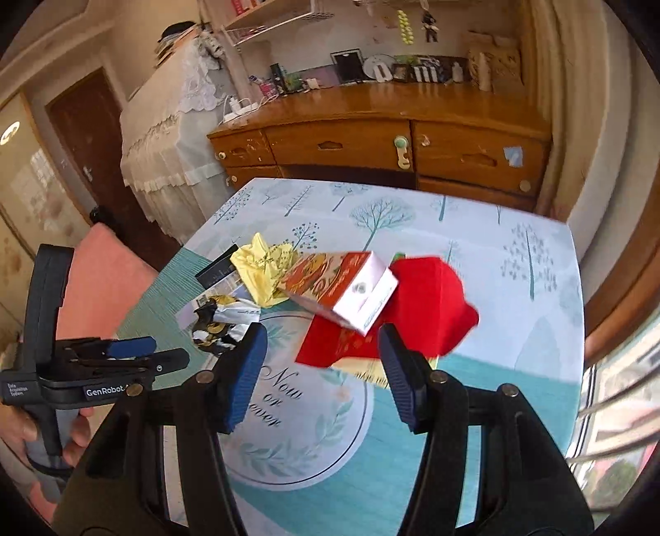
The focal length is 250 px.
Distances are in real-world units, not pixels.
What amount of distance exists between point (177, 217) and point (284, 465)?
5.446 ft

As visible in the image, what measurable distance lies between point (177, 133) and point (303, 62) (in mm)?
692

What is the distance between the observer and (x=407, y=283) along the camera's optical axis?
19.3 cm

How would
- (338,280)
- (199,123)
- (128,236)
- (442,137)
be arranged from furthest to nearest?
1. (128,236)
2. (199,123)
3. (442,137)
4. (338,280)

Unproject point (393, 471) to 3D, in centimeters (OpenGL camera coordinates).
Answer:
(6.1, -18.4, -15.6)

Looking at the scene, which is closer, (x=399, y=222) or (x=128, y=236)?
(x=399, y=222)

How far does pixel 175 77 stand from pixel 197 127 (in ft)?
1.108

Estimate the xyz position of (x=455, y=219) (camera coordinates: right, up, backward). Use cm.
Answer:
(19.4, 5.8, -33.4)

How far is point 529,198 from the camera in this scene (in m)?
0.466

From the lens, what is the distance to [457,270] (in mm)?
278

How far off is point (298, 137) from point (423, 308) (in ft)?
2.373

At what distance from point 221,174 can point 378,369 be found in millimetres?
1258

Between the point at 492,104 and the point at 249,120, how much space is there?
0.850 m

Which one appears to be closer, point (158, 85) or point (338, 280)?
point (338, 280)

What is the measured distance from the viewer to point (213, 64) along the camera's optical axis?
33.95 inches

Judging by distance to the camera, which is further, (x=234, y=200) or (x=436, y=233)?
(x=234, y=200)

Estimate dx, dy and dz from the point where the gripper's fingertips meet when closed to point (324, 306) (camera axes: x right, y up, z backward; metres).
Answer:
(0.000, 0.002, -0.053)

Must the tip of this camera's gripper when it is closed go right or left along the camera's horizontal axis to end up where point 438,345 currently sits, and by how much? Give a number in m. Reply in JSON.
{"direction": "right", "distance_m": 0.076}

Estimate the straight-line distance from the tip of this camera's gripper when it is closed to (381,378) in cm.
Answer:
10.4

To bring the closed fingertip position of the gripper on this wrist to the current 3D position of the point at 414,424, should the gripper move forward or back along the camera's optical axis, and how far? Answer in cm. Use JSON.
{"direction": "back", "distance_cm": 6.6}

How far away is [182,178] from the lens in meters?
1.155

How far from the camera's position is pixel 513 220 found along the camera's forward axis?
301 millimetres

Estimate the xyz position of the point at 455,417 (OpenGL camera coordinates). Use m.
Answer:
(0.038, -0.046, -0.055)

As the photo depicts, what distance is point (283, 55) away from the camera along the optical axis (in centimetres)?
96.6

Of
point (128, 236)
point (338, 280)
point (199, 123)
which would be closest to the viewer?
point (338, 280)

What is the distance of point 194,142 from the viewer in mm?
1013

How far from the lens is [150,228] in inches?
85.86
